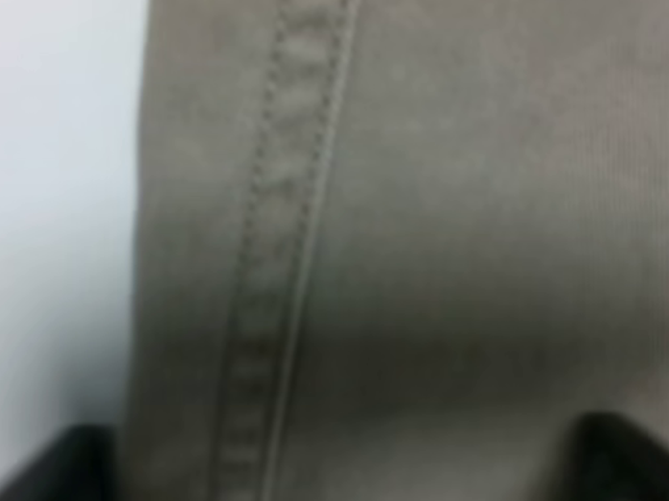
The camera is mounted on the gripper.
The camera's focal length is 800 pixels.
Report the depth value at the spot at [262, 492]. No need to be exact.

It's about 5 in away.

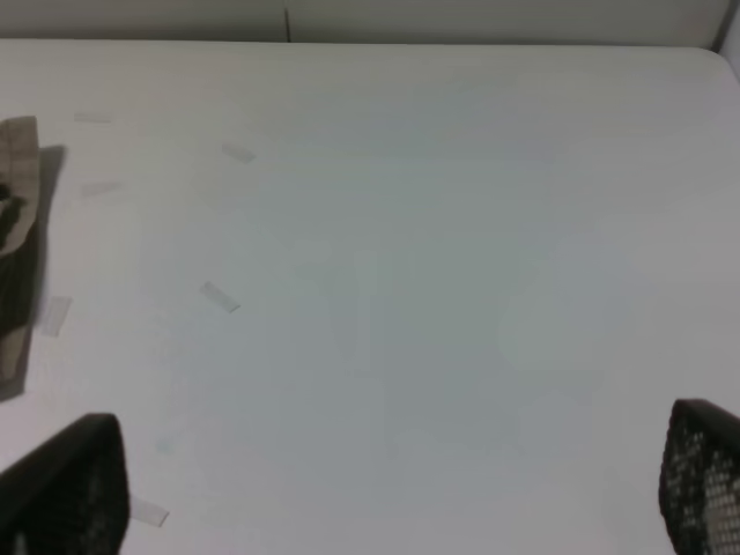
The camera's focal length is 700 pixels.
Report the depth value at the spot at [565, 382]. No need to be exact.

It's about 17 in away.

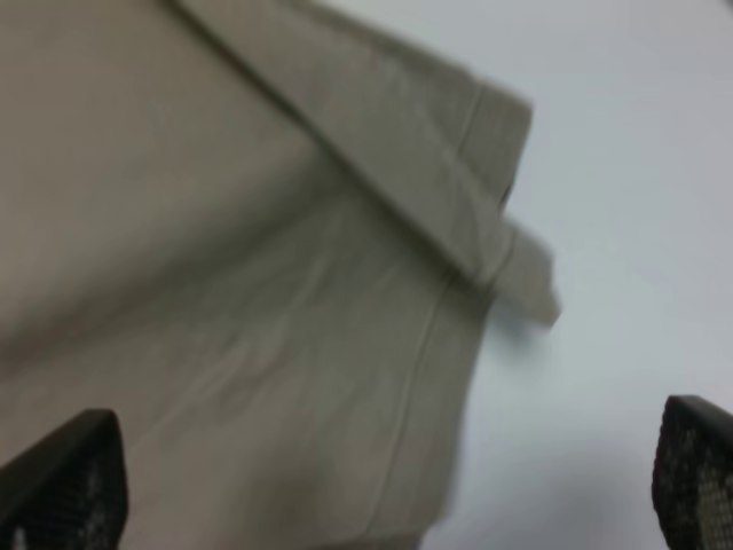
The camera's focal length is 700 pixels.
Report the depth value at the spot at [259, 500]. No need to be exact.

It's about 10 in away.

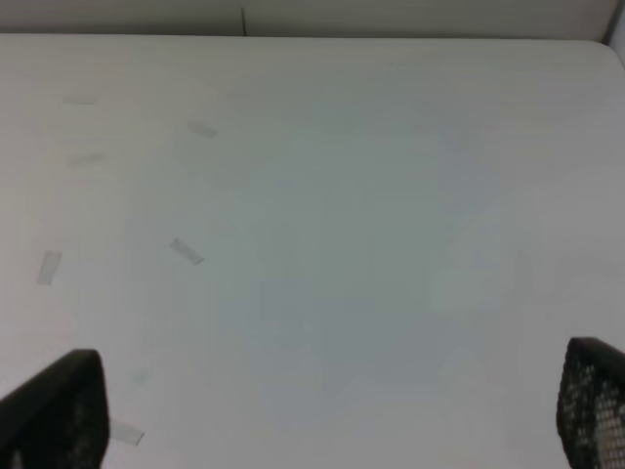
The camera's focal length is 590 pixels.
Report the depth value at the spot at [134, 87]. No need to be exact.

It's about 24 in away.

